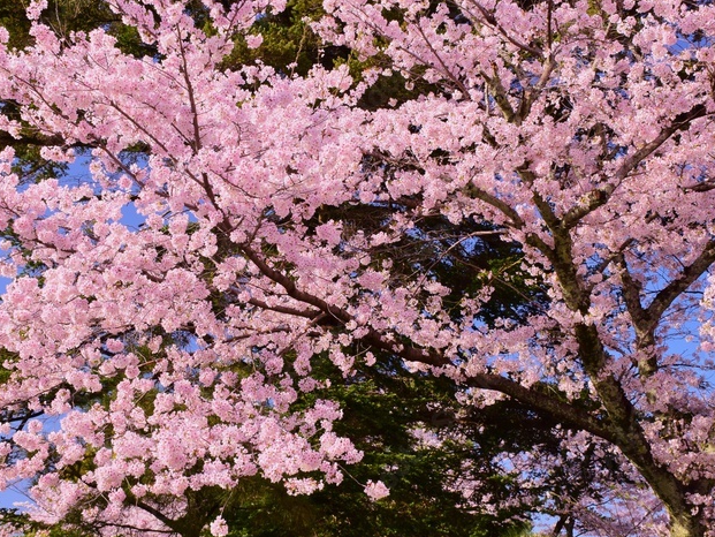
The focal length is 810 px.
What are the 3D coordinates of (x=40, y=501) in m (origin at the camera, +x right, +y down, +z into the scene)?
(-2.66, 1.96, 6.86)

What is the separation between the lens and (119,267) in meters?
6.00

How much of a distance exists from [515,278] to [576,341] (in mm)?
3520

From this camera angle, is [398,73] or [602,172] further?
[398,73]

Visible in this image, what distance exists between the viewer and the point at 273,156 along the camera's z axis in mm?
5708

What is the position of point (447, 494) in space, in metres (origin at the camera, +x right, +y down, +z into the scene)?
(1.15, 2.89, 10.56)

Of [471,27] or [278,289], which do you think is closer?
[278,289]

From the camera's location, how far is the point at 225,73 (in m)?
8.91

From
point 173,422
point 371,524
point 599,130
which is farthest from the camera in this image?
point 371,524

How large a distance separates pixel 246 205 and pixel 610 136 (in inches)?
211

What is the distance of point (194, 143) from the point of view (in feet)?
19.2

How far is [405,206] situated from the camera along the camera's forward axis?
9807 mm

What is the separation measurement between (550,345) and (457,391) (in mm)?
1264

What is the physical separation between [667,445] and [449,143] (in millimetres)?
4020

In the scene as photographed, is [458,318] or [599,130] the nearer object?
[599,130]

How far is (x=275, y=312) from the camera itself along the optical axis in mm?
7729

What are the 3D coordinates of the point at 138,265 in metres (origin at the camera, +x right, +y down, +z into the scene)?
(-1.65, -0.02, 6.09)

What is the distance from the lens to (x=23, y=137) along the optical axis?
11876 millimetres

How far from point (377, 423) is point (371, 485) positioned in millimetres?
4212

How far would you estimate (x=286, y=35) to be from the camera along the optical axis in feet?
37.3

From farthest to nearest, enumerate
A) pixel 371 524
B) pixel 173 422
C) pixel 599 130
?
pixel 371 524 > pixel 599 130 > pixel 173 422

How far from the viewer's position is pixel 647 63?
309 inches

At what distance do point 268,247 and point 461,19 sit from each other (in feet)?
18.2
